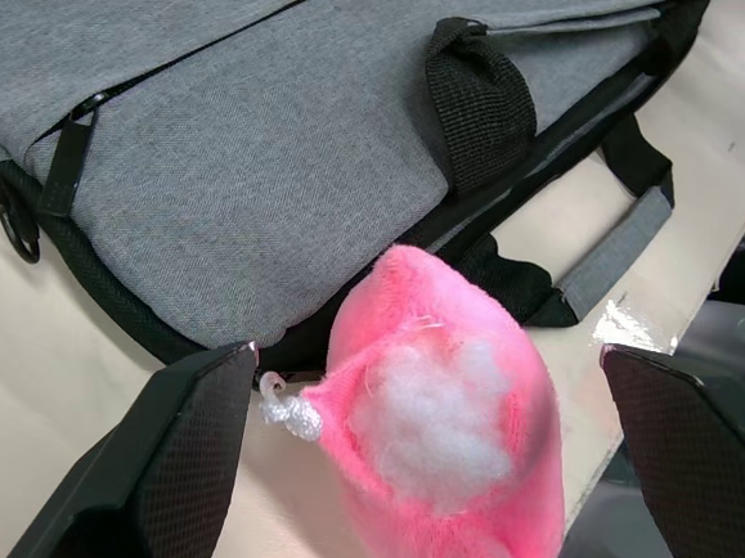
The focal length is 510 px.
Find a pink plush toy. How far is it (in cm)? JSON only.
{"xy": [431, 410], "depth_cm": 9.9}
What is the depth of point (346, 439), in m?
0.10
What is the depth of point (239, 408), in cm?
9.5
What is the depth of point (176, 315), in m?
0.14
